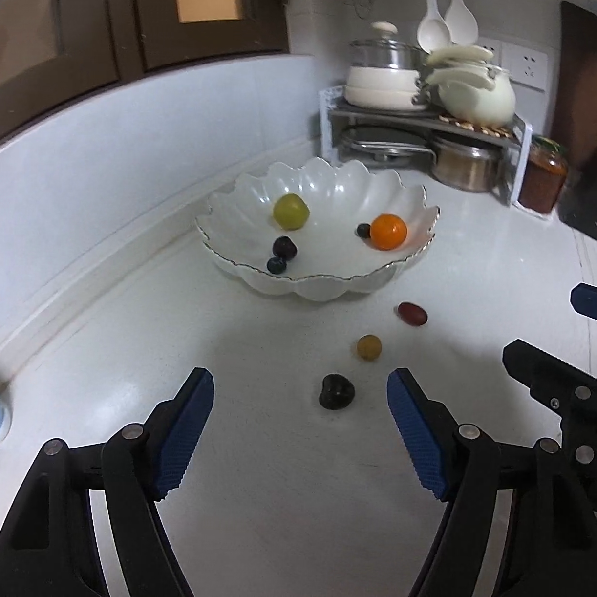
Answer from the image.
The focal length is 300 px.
Should someone behind the camera, looking the same way, grab the orange at <389, 229> with their left or right hand to avoid reaching across their body?
(A) right
(B) left
(A)
If the arm adds an item to the left end of the row formed by the small yellow fruit at <291, 212> and the orange at <389, 229>, which one does it go next to, the orange at <389, 229> or the small yellow fruit at <291, 212>?
(A) the small yellow fruit
(B) the orange
(A)
